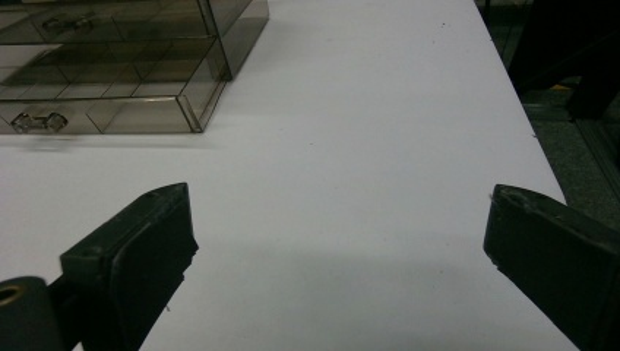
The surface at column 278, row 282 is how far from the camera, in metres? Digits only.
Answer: 0.136
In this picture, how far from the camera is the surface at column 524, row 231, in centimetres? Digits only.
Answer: 7.5
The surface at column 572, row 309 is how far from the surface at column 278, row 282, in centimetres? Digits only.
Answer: 9.9
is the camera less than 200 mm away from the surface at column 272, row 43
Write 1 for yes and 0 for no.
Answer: 0
